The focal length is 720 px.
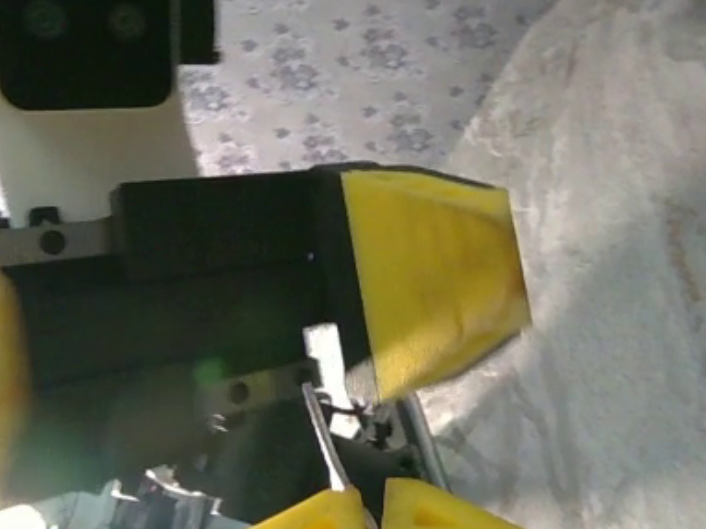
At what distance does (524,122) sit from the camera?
56.7 centimetres

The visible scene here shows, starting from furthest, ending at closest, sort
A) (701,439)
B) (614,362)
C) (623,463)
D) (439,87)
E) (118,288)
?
(439,87) → (614,362) → (623,463) → (701,439) → (118,288)

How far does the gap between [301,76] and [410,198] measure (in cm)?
54.8

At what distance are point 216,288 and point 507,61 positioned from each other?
1.879 ft

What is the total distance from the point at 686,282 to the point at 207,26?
265 millimetres

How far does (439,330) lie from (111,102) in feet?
0.315

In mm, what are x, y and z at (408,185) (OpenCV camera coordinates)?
(12, -18, 159)

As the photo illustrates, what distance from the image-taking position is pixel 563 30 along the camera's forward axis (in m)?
0.572

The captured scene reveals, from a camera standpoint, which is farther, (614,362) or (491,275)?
(614,362)

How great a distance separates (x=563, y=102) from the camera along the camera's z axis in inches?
20.71

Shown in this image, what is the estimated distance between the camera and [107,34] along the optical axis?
168 mm

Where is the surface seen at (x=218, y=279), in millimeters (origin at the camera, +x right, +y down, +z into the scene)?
(-34, 4, 183)

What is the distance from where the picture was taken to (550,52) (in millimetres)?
577

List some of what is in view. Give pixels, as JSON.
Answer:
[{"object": "key", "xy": [325, 432]}]

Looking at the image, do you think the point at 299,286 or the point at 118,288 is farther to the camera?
the point at 299,286

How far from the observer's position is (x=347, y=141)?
0.703m

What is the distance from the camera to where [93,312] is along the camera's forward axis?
16.6 cm

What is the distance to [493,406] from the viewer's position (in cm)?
44.9
